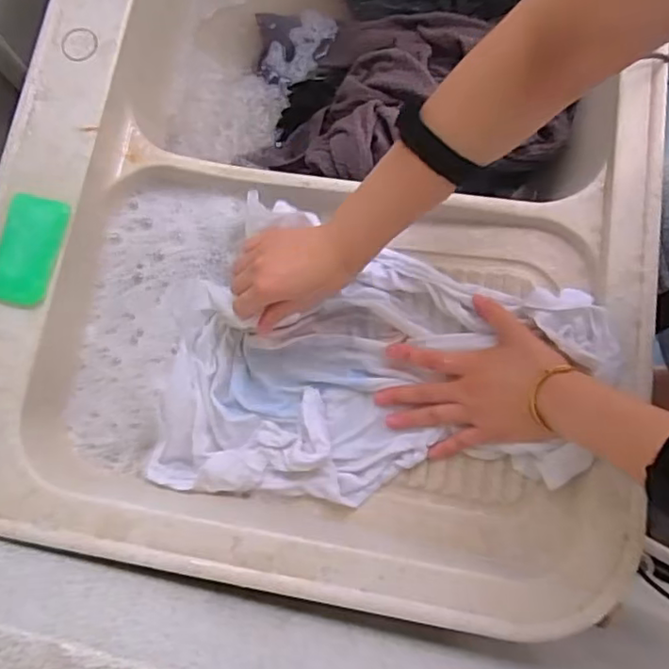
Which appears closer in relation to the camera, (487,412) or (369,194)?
(369,194)

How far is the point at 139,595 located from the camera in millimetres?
477

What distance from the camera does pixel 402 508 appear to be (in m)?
0.582

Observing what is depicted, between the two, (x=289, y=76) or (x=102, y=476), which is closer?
(x=102, y=476)

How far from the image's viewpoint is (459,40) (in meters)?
0.649

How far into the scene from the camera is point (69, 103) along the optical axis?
535 millimetres

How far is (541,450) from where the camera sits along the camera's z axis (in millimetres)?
544

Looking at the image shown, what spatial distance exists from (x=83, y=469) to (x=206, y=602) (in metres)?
0.192

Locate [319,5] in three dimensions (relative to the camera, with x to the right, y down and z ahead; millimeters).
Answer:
(-21, -471, 811)

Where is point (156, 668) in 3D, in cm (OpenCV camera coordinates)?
(-10.7, 19.5, 37.8)

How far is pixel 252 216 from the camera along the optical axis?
1.835 feet

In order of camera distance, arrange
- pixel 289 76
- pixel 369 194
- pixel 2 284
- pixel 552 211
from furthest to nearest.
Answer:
pixel 289 76
pixel 552 211
pixel 2 284
pixel 369 194

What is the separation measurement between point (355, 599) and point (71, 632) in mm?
218

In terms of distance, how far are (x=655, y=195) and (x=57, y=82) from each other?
563mm

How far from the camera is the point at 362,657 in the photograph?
0.477 metres

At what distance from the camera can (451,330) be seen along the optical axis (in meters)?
0.586

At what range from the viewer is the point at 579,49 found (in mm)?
338

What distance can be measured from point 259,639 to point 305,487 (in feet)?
0.499

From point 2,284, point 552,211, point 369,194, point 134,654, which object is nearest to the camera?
point 134,654

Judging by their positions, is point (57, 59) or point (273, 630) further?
point (57, 59)

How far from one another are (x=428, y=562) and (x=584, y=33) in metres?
0.404

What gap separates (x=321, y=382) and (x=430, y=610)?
21.1 cm

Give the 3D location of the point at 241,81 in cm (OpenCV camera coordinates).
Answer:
(-11.6, -31.5, 71.1)
